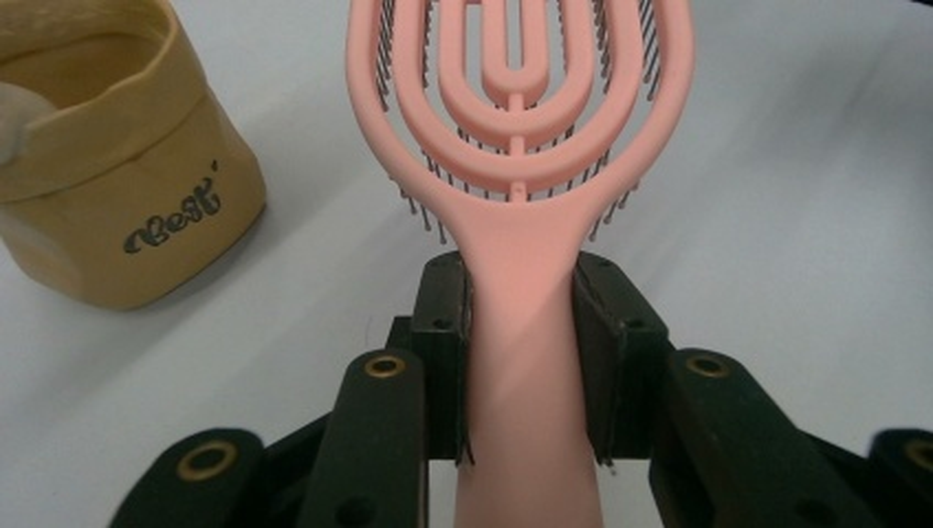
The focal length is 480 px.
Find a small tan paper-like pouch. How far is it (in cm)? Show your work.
Pixel: (135, 190)
Endpoints: (16, 153), (251, 153)
Size in the image = 251 - 16 = 235 px
Actual size: about 6.9 cm
Distance from the camera = focal length * actual size / size in the image = 480 * 6.9 / 235 = 14.1 cm
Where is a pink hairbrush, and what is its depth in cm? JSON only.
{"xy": [520, 181], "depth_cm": 8.4}
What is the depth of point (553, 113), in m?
0.084
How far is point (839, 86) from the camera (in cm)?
24.5
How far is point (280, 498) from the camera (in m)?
0.062
